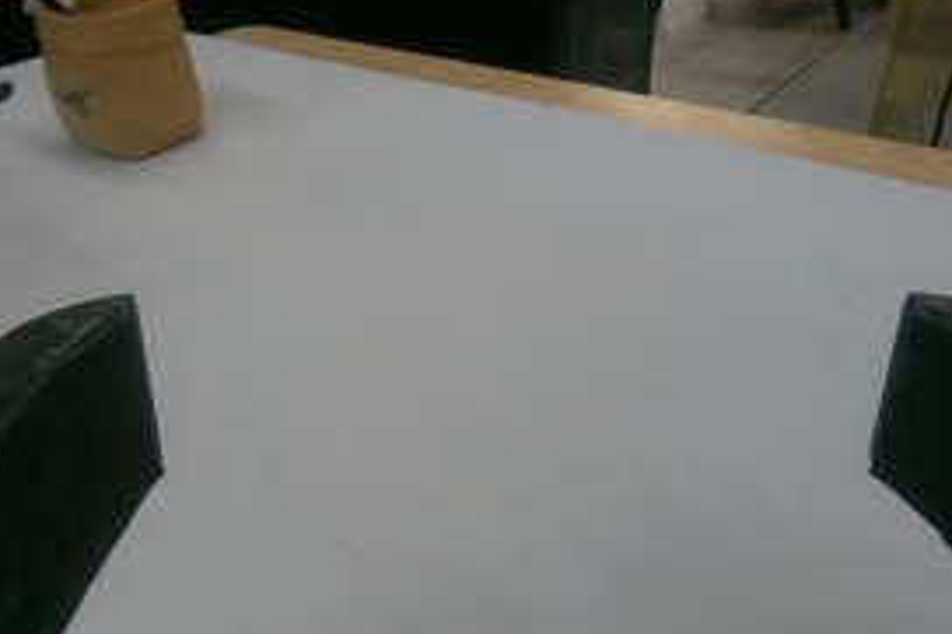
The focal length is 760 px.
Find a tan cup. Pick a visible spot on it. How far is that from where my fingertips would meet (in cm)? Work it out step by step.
Where the fingertips would meet: pixel (521, 387), depth ≈ 11.2 cm
Tan cup: pixel (120, 68), depth ≈ 39.0 cm
Forward = object depth − fingertip depth = 39.0 − 11.2 = 27.8 cm
Right of the fingertips ≈ -18.4 cm
Down from the fingertips ≈ -14.8 cm
Total distance = √(forward² + right² + down²) = √(27.8² + (-18.4)² + (-14.8)²) = 36.5 cm
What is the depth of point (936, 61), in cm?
130.3
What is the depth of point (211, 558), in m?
0.20
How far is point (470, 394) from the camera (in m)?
0.25
